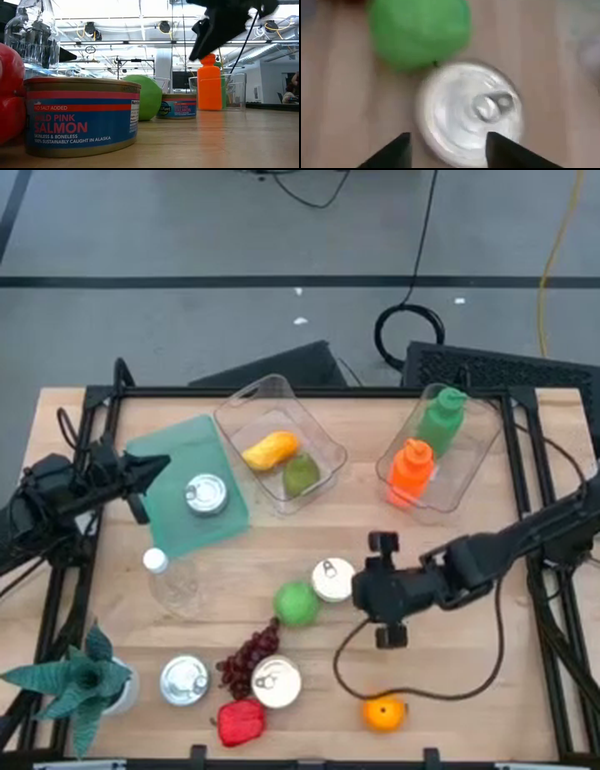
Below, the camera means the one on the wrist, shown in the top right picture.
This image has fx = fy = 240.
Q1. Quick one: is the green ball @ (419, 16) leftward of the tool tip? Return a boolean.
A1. true

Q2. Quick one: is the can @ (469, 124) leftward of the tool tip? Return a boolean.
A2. false

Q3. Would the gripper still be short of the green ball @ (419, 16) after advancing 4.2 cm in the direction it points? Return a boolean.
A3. true

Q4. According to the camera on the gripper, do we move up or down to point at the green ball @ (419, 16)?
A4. up

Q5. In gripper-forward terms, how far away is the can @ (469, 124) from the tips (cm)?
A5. 7.7

